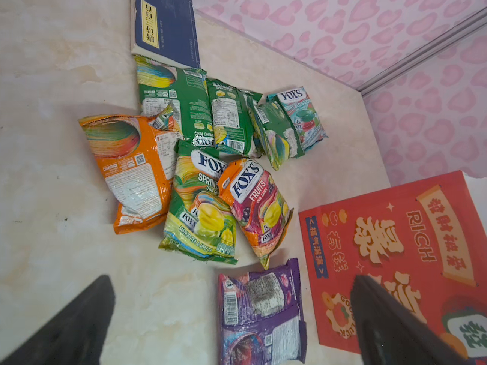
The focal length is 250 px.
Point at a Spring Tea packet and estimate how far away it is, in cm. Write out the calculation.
Pixel: (172, 85)
Opposite edges: (141, 104), (207, 96)
Apparent span = sqrt((207 - 141)**2 + (104 - 96)**2) = 66 px
Real span ~ 11.5 cm
Depth = focal length * real span / apparent span = 250 * 11.5 / 66 = 43.6 cm
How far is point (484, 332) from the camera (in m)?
0.27
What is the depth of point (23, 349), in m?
0.06
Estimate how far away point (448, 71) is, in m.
0.74
